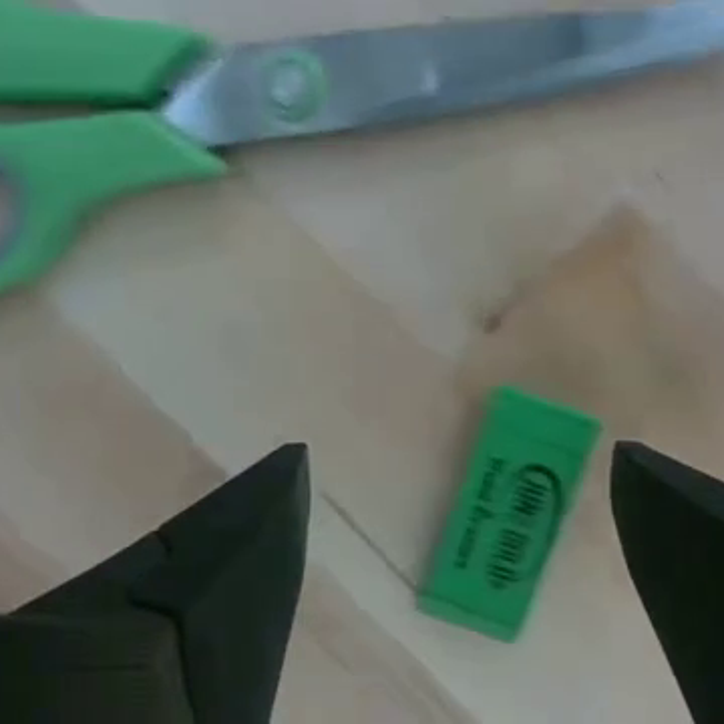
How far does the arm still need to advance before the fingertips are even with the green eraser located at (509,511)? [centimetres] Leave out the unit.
1
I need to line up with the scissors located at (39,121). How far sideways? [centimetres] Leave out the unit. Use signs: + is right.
-8
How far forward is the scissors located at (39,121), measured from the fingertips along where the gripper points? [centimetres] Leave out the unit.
4
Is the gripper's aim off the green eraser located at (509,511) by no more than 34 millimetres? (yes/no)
Yes
